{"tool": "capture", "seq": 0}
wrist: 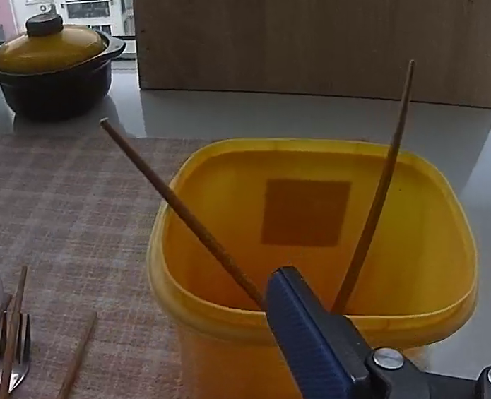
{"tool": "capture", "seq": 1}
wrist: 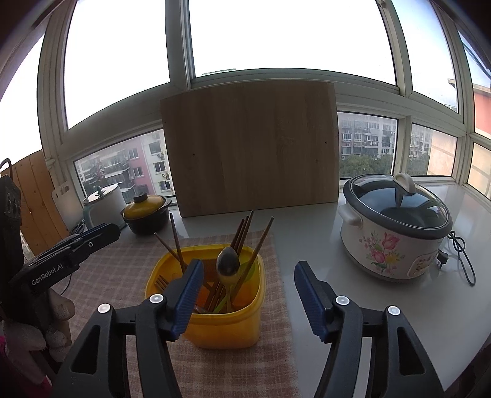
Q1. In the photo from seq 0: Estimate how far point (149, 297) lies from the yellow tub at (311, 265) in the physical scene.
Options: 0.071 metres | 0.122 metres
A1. 0.122 metres

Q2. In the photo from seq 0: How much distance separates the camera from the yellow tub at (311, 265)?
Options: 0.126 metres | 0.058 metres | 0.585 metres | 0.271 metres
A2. 0.271 metres

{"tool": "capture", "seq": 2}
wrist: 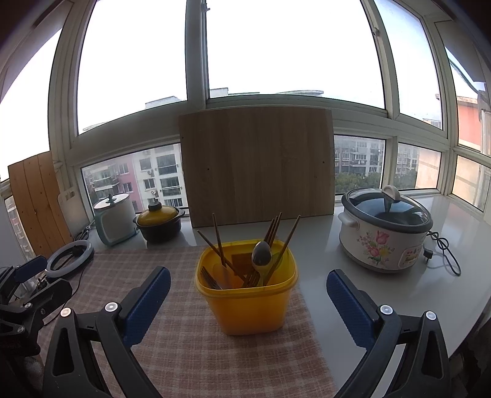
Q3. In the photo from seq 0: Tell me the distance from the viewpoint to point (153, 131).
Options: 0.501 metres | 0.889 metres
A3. 0.501 metres

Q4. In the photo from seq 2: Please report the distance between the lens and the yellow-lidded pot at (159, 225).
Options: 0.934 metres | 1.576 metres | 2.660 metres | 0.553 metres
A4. 0.553 metres

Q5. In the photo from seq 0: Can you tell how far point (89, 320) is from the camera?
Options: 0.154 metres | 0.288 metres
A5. 0.288 metres

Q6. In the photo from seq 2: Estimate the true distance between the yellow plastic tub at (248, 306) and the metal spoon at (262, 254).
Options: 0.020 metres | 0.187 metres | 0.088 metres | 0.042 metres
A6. 0.088 metres

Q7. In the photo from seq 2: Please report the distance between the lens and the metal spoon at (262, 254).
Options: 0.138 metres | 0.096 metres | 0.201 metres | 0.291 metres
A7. 0.291 metres

